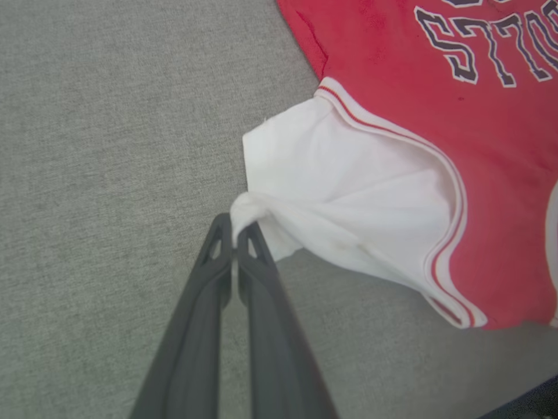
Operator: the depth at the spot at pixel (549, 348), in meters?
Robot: 0.177 meters
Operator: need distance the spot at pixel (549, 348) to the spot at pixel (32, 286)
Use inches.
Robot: 11.3 inches
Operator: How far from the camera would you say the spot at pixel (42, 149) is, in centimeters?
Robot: 14.0 centimeters
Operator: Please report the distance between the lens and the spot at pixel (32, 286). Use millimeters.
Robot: 124 millimeters
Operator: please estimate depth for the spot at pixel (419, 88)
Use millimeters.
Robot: 193 millimeters
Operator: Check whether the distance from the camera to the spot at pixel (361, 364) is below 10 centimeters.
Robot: No
